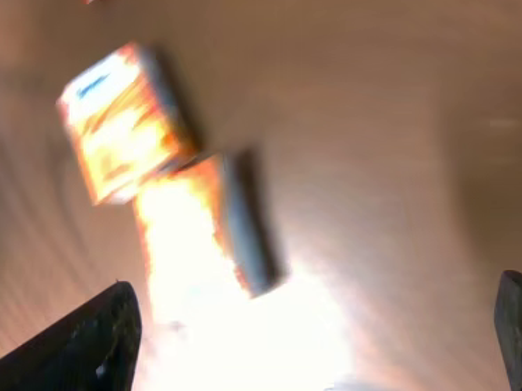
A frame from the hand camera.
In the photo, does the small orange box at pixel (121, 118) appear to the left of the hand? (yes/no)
yes
